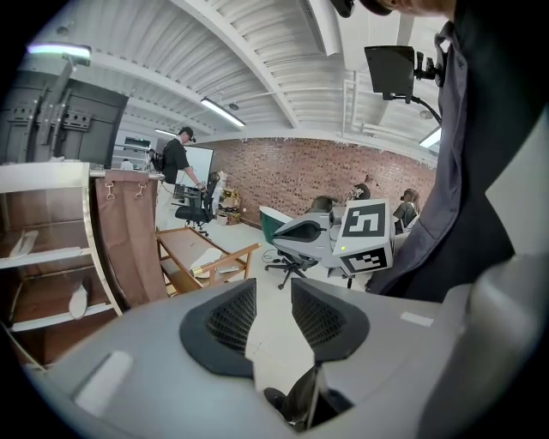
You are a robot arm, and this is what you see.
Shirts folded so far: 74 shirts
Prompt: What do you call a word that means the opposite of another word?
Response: An antonym

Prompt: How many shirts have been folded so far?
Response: 74 shirts

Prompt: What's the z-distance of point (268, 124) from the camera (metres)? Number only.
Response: 3.36

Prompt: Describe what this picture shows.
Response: A wide-angle view past a gripper's dark fingers shows a workshop-like room with a brick wall, a white ribbed ceiling, furniture and several people.

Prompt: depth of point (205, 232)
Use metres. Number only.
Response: 2.37

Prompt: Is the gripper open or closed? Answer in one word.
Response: Open

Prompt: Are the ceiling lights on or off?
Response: The ceiling lights are on.

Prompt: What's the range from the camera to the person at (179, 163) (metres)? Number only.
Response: 1.49

